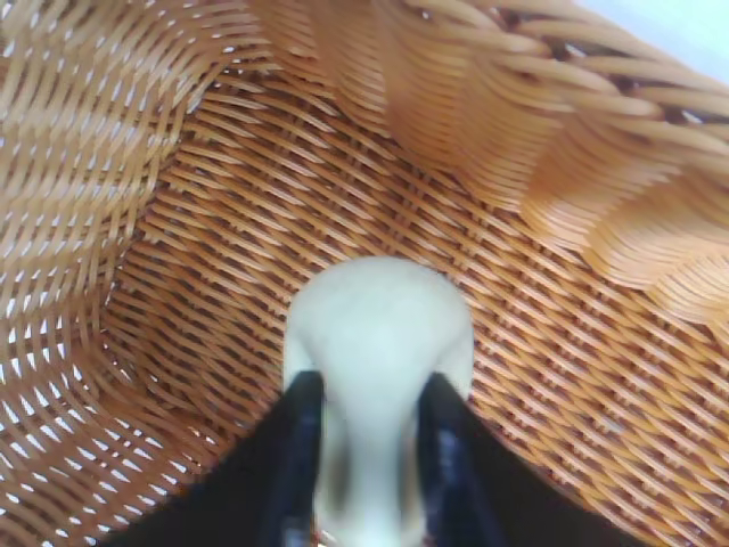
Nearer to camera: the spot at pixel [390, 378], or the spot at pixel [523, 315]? the spot at pixel [390, 378]
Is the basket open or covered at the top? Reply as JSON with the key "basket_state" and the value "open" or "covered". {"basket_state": "open"}
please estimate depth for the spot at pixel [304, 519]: 4.1 in
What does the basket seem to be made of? The basket seems to be made of woven wicker or rattan-like strands.
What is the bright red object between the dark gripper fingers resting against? It's pale whitish, not red.
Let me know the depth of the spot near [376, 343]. 4.4 in
